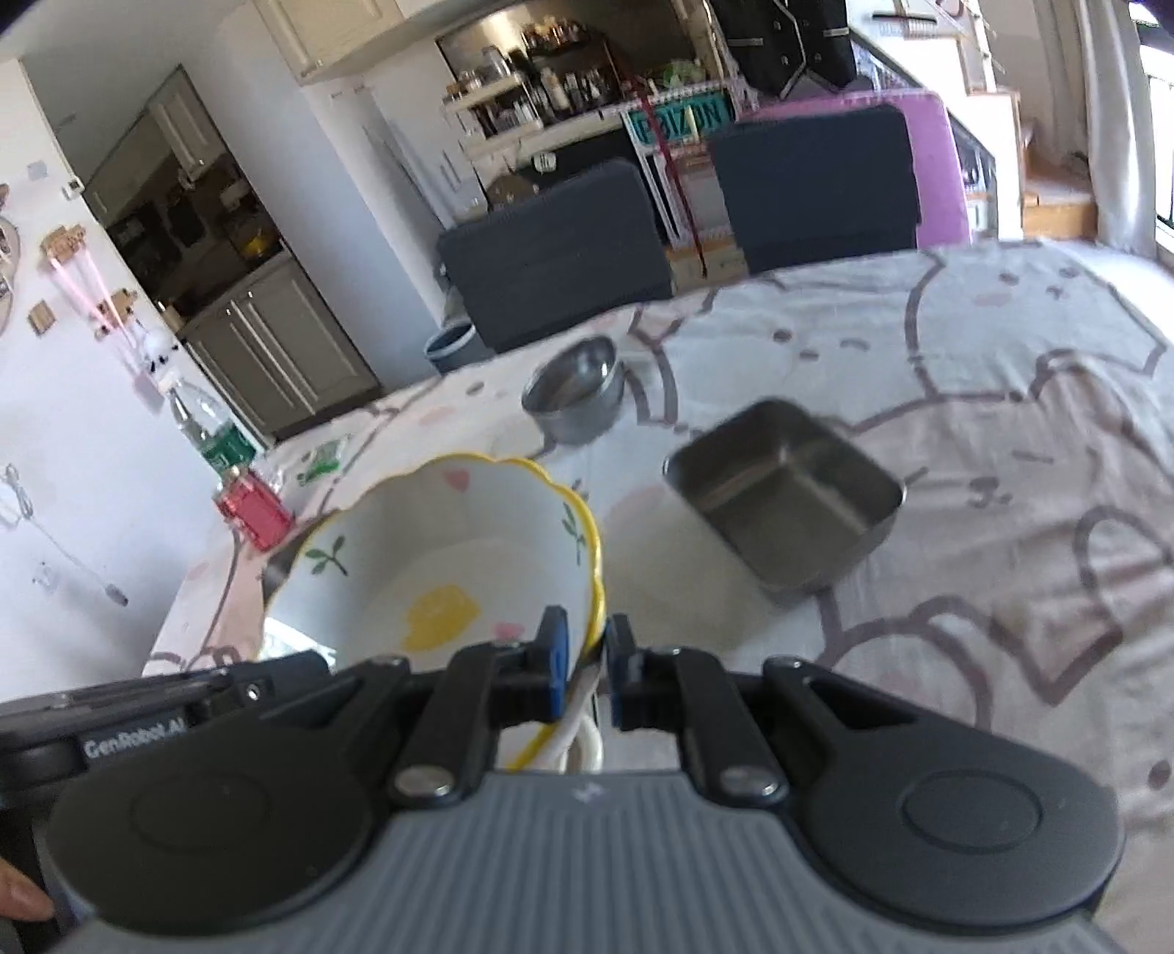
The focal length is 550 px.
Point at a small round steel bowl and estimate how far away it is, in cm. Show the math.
Pixel: (593, 398)
Edges: (539, 426), (620, 363)
Size in the image = √((620 − 539)² + (426 − 363)²) = 103 px
Real size ≈ 8.8 cm
Distance = focal length × real size / size in the image = 550 × 8.8 / 103 = 47.0 cm
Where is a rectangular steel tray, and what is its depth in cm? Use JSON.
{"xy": [797, 501], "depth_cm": 34.7}
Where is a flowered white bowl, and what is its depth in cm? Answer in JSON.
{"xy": [454, 555], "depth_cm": 20.6}
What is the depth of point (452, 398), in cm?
62.2
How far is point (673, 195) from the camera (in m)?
1.768
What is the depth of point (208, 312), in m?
2.130
